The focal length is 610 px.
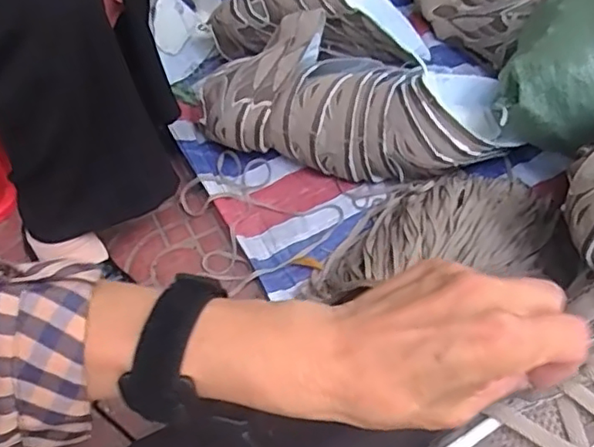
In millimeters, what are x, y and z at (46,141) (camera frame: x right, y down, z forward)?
(-301, -99, 742)

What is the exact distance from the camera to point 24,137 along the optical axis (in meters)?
0.727

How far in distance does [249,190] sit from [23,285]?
2.513ft

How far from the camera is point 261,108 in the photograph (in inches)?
37.20

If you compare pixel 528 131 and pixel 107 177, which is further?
pixel 528 131

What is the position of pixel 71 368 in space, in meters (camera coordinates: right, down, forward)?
(-0.093, 0.060, 0.255)

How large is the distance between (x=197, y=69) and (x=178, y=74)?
0.039 m

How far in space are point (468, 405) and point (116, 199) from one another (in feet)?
2.178

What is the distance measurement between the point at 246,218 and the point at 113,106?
1.037 ft

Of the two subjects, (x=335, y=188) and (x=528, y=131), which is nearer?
(x=528, y=131)

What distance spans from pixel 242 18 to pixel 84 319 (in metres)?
0.945

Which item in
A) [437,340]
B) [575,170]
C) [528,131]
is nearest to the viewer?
[437,340]

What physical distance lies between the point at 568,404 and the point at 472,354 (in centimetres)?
9.1

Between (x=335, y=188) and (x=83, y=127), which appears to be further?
(x=335, y=188)

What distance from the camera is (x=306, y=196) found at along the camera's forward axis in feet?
3.419

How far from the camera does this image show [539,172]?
1039mm

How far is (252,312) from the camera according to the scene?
10.55 inches

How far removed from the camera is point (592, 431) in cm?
29.1

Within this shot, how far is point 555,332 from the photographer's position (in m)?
0.254

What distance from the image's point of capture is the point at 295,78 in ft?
3.128

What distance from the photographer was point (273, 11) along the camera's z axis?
1137 millimetres

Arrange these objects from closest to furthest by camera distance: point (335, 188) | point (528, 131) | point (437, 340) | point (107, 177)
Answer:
point (437, 340) → point (107, 177) → point (528, 131) → point (335, 188)

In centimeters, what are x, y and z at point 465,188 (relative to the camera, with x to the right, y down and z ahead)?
(25.0, -5.2, 89.0)
